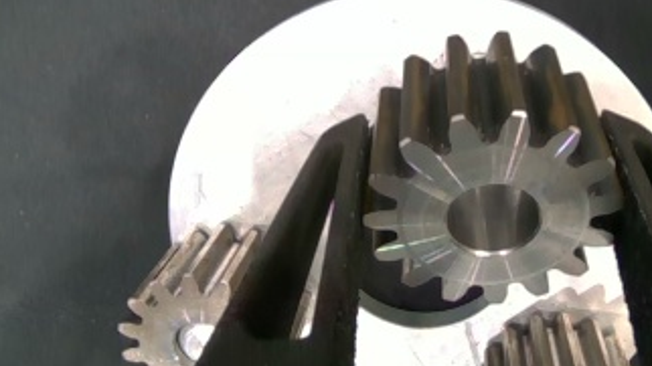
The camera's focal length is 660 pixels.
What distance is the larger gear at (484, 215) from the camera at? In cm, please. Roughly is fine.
approximately 11 cm
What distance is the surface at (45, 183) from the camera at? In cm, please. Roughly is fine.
approximately 19 cm
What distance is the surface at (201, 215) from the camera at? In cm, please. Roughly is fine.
approximately 18 cm
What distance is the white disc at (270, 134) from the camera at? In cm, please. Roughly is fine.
approximately 17 cm
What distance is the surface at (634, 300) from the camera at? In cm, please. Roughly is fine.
approximately 9 cm
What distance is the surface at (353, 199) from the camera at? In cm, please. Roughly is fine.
approximately 10 cm
